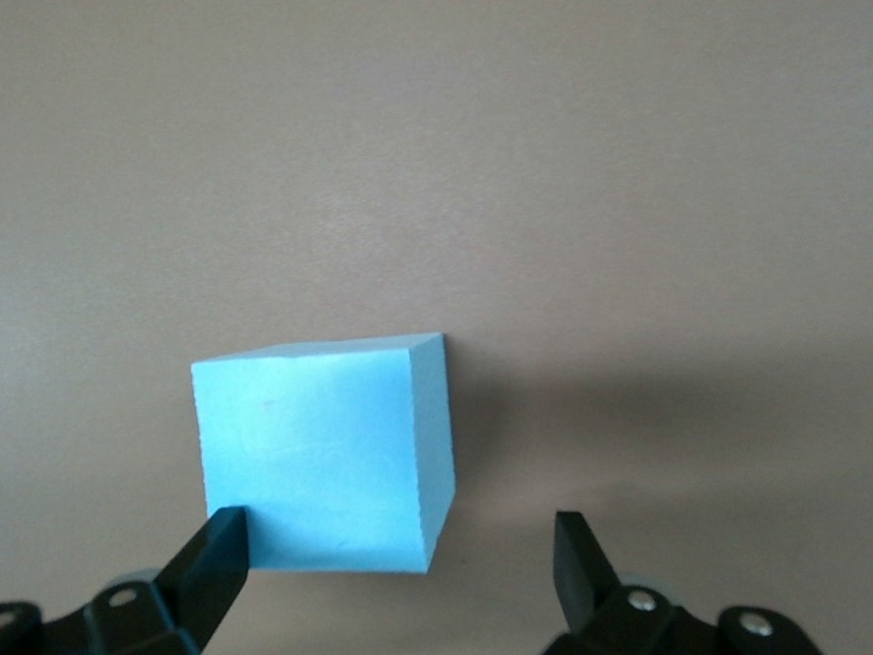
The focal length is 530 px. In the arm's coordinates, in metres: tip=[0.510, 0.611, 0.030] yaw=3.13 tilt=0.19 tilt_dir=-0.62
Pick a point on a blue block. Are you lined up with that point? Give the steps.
Blue block: at (325, 437)
Spot straight below the gripper: (405, 521)
Gap right in the image ≈ -0.014 m
Gap up in the image ≈ 0.032 m
Image right, in the arm's axes = (cos(yaw), sin(yaw)) = (cos(3.13), sin(3.13)) = (-1.000, 0.012)
Image up, in the arm's axes = (-sin(yaw), cos(yaw)) = (-0.012, -1.000)
Move = gap right × image right + gap up × image up = -0.014 × (-1.000, 0.012) + 0.032 × (-0.012, -1.000) = (0.014, -0.032) m
Goal = tip + move = (0.510, 0.611) + (0.014, -0.032) = (0.524, 0.579) m
Distance to move = √(0.014² + (-0.032)²) = 0.035 m
Lined up (within 0.02 m)? 0.035 ≥ 0.02, so no
